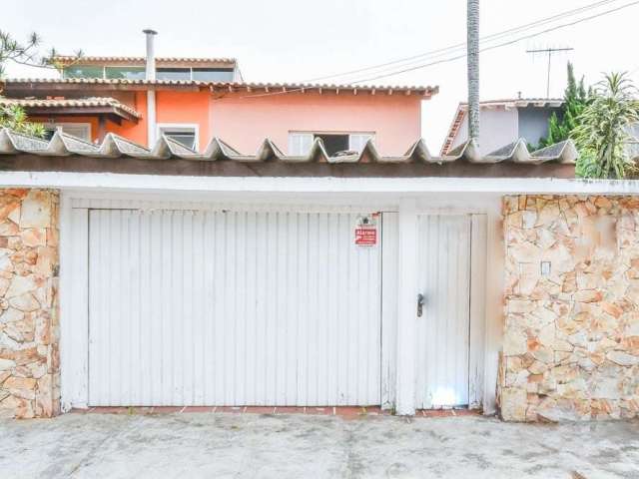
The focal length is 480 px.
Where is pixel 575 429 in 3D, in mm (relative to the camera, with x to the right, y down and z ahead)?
(3162, 2348, 5930)

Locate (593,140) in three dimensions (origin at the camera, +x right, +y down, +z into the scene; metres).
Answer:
(5.28, -1.91, 9.25)

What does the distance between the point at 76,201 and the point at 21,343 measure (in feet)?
6.34

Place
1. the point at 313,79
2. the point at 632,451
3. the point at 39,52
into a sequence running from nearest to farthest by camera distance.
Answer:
the point at 632,451, the point at 39,52, the point at 313,79

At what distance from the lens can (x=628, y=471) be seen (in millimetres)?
4883

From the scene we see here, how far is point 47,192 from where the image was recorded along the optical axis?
6.04m

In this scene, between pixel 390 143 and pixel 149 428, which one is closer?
pixel 149 428

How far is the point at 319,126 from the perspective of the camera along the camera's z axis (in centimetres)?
1648

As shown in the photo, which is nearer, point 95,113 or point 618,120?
point 618,120

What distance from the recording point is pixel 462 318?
21.5 ft

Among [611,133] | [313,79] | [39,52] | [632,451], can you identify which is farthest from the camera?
[313,79]

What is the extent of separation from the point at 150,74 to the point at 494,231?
1690 cm

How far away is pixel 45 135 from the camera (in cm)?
1481

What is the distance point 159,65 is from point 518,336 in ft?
62.7

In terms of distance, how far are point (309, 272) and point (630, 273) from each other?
4.18 meters

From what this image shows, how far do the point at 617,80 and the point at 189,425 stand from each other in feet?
32.0

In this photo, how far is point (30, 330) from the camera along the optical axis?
19.9 feet

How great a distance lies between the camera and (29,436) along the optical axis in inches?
221

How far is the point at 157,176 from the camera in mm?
5406

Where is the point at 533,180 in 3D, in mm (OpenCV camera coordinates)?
(2439, -676, 5469)

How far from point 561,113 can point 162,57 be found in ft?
54.1

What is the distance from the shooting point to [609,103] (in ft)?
30.4

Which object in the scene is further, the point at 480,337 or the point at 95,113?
the point at 95,113
